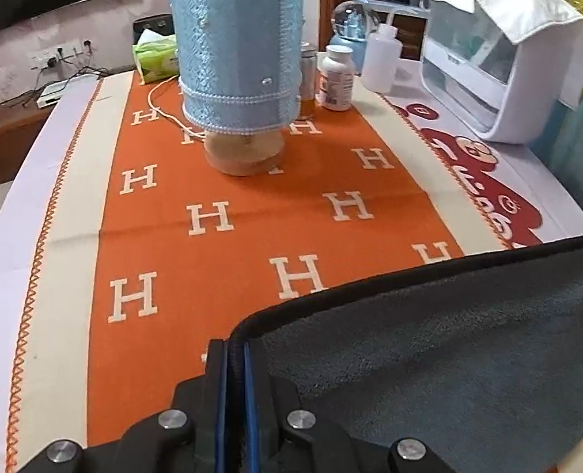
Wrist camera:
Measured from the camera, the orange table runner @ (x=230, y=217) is 36.2 centimeters away.
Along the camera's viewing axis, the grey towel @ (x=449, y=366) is 15.3 centimeters out.
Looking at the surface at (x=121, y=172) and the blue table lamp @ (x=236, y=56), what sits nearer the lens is the blue table lamp @ (x=236, y=56).
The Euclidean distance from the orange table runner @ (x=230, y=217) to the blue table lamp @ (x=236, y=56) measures 16.2 centimeters.
